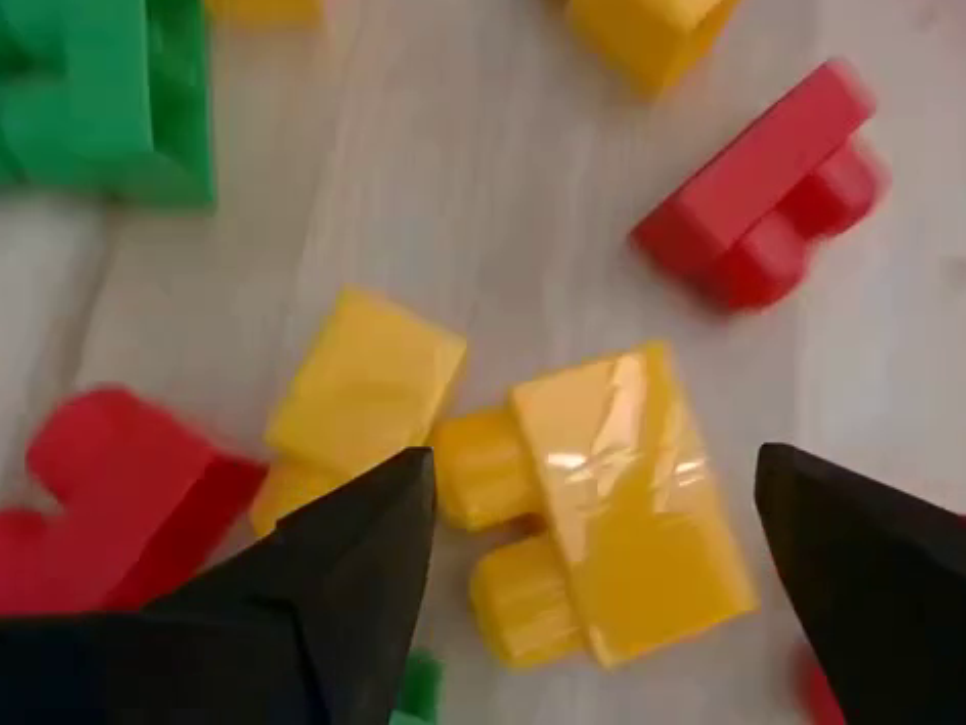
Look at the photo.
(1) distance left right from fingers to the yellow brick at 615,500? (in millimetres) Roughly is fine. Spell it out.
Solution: six millimetres right
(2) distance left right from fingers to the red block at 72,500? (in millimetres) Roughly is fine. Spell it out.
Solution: one hundred three millimetres left
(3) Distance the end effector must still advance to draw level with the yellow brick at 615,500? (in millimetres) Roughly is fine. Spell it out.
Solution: twenty-six millimetres
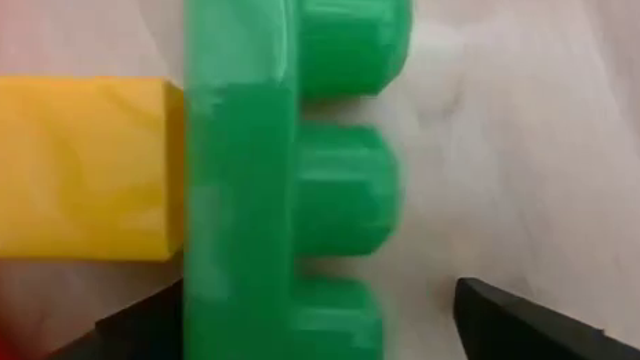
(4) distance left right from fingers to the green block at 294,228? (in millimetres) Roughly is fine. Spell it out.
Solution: eleven millimetres left
